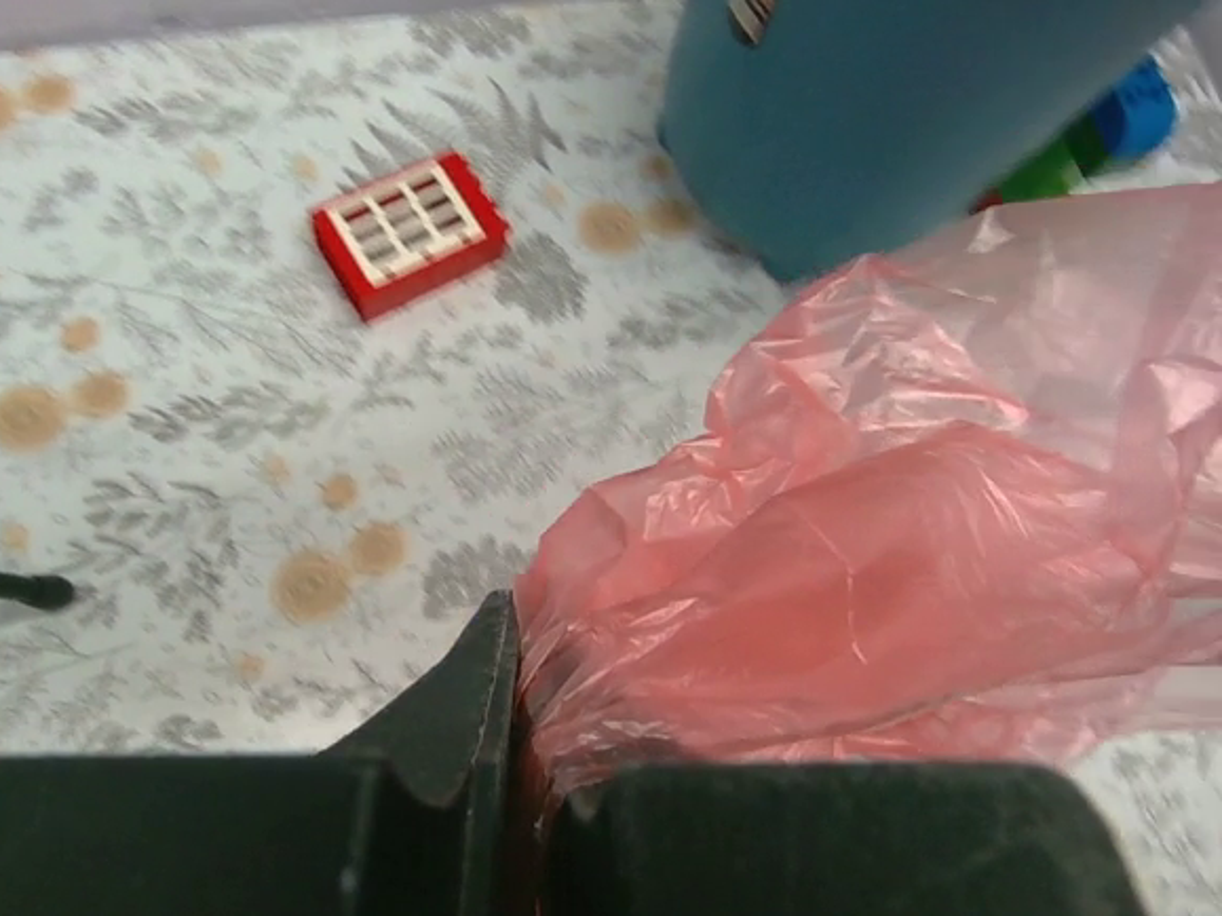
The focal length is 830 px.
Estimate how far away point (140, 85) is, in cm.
51.1
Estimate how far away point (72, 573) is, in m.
0.43
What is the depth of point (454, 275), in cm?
49.4
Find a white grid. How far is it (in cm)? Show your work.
Position in the image: (389, 252)
Edge pixels: (349, 248), (461, 195)
Size in pixels = sqrt((461 - 349)^2 + (248 - 195)^2) = 124 px
Real size: about 7.3 cm
Distance = focal length * real size / size in pixels = 830 * 7.3 / 124 = 48.9 cm
